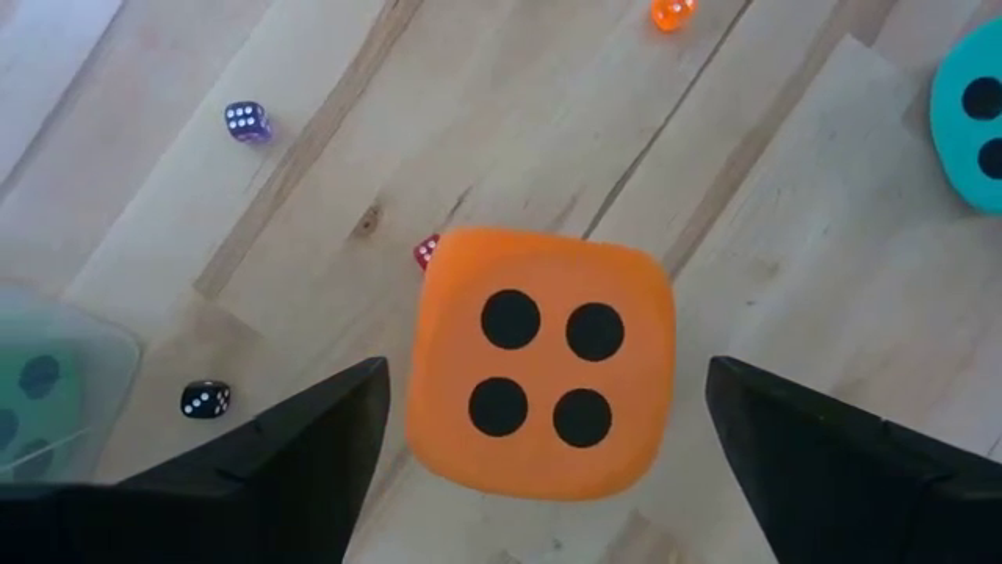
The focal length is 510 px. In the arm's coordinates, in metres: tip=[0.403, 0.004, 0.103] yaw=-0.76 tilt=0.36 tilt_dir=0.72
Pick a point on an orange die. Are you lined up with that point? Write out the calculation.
Orange die: at (539, 361)
Where the gripper would land: (537, 353)
Error right in the picture ≈ 0.001 m
Error up in the picture ≈ -0.002 m
Picture right, in the arm's axes = (cos(yaw), sin(yaw)) = (cos(-0.76), sin(-0.76)) = (0.725, -0.689)
Picture up, in the arm's axes = (-sin(yaw), cos(yaw)) = (0.689, 0.725)
Move = error right × picture right + error up × picture up = 0.001 × (0.725, -0.689) + (-0.002) × (0.689, 0.725) = (-0.001, -0.002) m
New position = tip + move = (0.403, 0.004) + (-0.001, -0.002) = (0.402, 0.002) m
Distance to move = √((-0.001)² + (-0.002)²) = 0.002 m
Lined up (within 0.02 m)? 0.002 < 0.02, so yes
